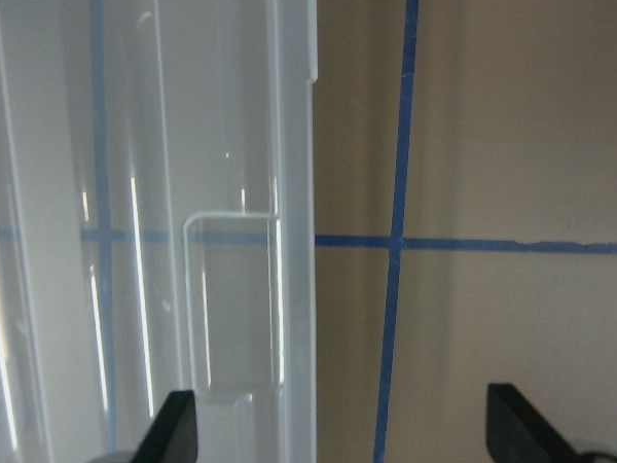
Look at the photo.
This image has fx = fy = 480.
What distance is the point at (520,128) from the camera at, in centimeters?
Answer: About 38.5 cm
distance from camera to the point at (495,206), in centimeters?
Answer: About 39.6 cm
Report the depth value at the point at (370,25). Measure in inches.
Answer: About 14.3 in
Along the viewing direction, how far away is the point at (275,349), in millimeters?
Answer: About 407 mm
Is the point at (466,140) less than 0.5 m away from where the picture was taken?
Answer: Yes
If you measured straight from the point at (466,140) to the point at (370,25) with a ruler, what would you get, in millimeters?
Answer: About 119 mm
